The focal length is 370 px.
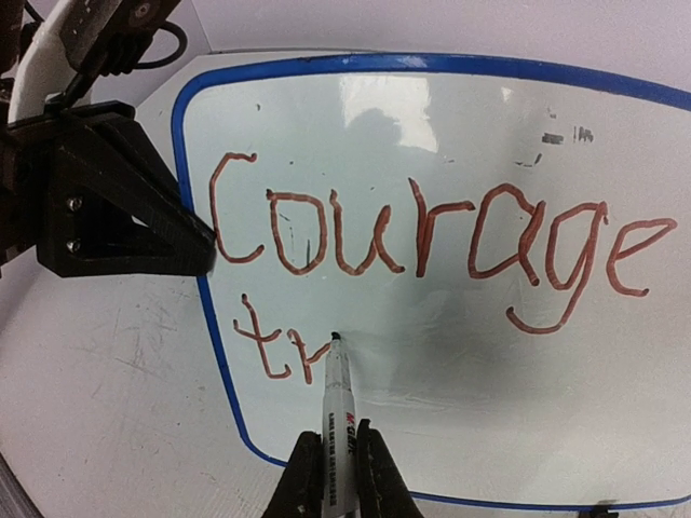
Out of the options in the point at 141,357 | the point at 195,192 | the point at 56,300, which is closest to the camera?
the point at 195,192

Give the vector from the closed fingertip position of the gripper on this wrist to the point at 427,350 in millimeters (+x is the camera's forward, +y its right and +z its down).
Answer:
(40, 32, -18)

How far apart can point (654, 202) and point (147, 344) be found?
34.9 centimetres

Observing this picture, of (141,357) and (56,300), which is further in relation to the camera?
(56,300)

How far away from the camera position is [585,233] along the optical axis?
0.097 metres

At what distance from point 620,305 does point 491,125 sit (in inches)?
2.99

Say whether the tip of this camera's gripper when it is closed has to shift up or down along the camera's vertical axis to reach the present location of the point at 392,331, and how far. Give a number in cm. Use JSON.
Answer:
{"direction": "up", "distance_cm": 2.5}

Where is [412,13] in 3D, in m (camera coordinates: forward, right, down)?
(0.469, 0.115, -0.372)

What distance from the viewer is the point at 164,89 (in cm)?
59.6

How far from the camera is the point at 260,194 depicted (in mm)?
127

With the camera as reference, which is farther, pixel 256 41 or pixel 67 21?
pixel 256 41

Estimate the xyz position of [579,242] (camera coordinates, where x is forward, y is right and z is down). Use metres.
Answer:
(0.099, 0.076, -0.006)

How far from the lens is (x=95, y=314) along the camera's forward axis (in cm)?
32.2

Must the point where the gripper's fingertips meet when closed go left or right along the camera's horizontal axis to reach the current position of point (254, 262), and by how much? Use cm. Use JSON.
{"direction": "left", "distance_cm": 3.4}

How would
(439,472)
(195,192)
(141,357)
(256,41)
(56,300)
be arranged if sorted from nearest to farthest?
(195,192) < (439,472) < (141,357) < (56,300) < (256,41)

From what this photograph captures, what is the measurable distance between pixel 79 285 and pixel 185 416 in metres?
0.221

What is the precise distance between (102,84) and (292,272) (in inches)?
24.50

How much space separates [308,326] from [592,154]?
11.8 centimetres

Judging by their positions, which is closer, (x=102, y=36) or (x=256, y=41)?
(x=102, y=36)

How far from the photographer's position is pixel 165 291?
0.322 metres

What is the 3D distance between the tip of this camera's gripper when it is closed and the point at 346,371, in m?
0.033

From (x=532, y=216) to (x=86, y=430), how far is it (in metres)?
0.356

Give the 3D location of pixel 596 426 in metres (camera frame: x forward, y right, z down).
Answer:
(0.123, 0.113, 0.072)

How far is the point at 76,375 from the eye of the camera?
0.286 metres

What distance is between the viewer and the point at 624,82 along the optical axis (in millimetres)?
75

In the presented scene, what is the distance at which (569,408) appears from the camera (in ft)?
0.406

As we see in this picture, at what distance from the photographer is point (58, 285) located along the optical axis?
35.9 cm
